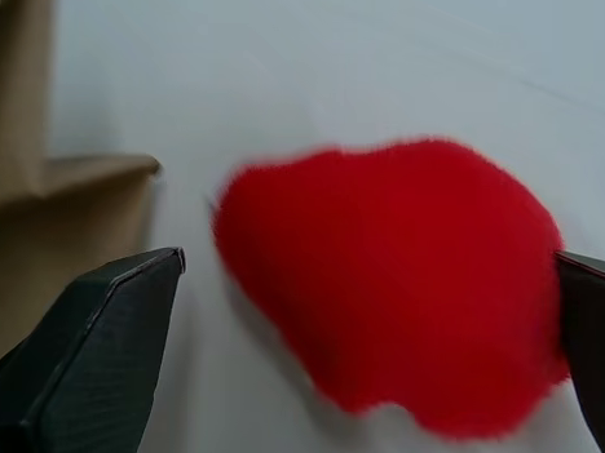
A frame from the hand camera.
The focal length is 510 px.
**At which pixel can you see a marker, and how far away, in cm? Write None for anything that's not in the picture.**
None

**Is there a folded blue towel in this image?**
nope

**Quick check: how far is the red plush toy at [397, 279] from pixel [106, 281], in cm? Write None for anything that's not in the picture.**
roughly 4.7 centimeters

